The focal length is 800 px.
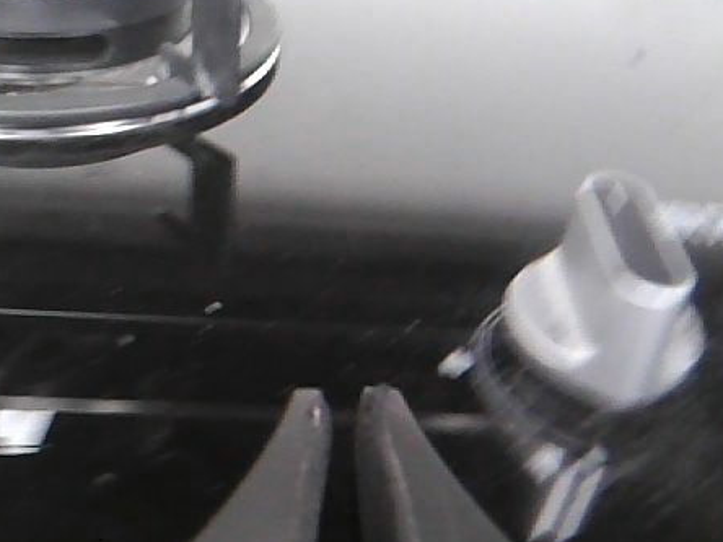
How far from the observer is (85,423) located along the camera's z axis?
166 mm

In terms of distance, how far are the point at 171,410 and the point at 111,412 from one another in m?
0.012

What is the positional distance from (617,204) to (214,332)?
0.321 feet

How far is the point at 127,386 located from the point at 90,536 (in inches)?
1.47

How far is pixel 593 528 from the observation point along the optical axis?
0.523 ft

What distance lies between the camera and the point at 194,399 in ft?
0.571

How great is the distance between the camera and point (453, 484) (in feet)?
0.272

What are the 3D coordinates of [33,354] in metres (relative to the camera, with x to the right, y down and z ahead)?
(-0.073, 0.018, 0.181)

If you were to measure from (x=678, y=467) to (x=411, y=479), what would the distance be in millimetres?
112

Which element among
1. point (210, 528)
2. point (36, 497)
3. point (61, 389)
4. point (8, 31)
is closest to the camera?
point (210, 528)

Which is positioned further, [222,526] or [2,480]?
[2,480]

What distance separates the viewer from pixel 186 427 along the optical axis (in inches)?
6.60

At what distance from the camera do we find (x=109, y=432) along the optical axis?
165 mm

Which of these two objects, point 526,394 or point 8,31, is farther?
point 8,31

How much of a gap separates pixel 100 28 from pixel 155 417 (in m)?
0.160

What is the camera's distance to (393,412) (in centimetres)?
10.0

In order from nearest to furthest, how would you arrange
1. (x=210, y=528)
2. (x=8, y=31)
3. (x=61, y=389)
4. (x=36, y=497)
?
(x=210, y=528) → (x=36, y=497) → (x=61, y=389) → (x=8, y=31)

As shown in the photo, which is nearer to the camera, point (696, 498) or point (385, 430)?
point (385, 430)

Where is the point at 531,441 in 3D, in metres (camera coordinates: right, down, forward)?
(0.036, 0.036, 0.174)

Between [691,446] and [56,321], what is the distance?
0.479 feet

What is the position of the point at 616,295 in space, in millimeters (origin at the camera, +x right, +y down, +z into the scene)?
(51, 5, 162)

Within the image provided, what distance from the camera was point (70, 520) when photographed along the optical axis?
0.484 ft

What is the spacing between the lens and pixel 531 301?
0.606 ft
